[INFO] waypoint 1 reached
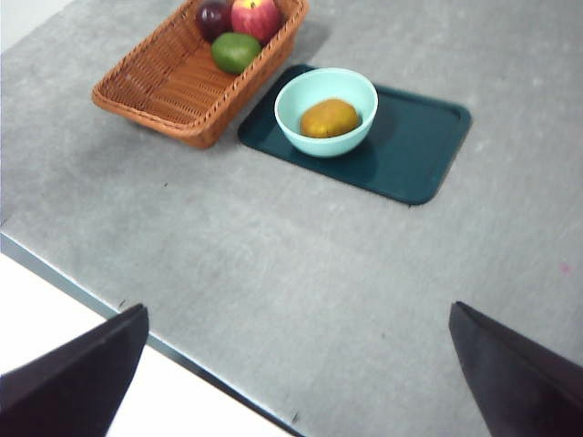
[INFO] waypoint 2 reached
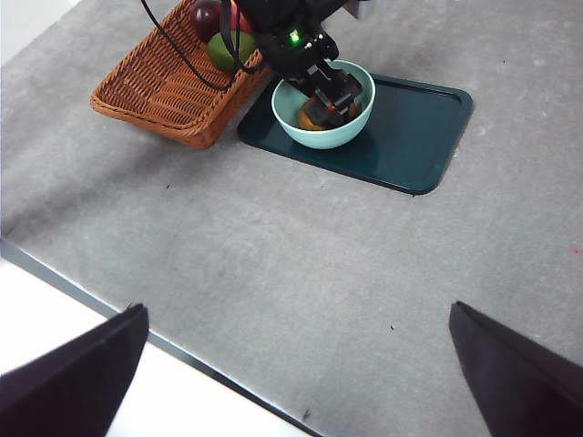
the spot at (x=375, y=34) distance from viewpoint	60.4 centimetres
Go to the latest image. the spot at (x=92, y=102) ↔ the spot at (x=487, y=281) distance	51.6 centimetres
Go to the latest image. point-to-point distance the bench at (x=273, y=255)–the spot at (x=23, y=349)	28.2 centimetres
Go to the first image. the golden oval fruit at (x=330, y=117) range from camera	47.4 centimetres
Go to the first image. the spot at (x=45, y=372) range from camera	8.3 centimetres
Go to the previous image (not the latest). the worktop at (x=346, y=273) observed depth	42.5 centimetres
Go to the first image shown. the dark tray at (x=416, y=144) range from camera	49.7 centimetres
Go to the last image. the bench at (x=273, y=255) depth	44.2 centimetres
